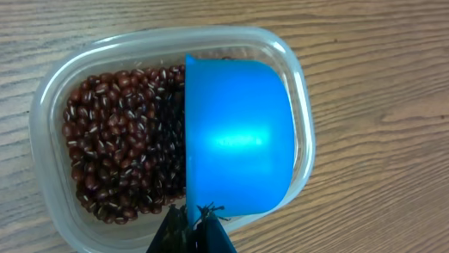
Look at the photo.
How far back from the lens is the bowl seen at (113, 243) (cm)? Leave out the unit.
14.1
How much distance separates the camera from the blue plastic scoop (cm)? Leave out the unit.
10.1
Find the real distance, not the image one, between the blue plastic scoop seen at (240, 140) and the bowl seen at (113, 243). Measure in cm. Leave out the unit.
8.9
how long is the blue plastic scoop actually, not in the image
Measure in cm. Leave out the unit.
6.6
